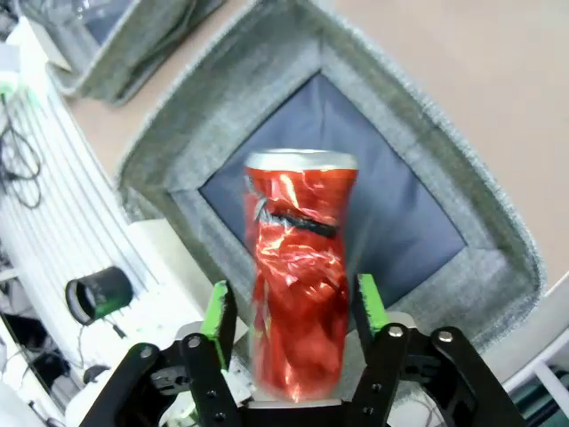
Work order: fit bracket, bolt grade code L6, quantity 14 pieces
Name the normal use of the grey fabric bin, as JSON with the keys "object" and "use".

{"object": "grey fabric bin", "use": "storing or holding items"}

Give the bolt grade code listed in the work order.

L6

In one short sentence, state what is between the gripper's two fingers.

A crumpled red can is between the gripper's two fingers.

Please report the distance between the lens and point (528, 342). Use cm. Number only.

102.2

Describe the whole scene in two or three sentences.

A black gripper with green-edged fingers holds a dented red can above a grey fabric bin with a dark blue-grey base. Part of another grey bin is at the upper left, on a light brown surface. A black cylinder and some dark cables are visible on the left side.

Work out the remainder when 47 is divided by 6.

5

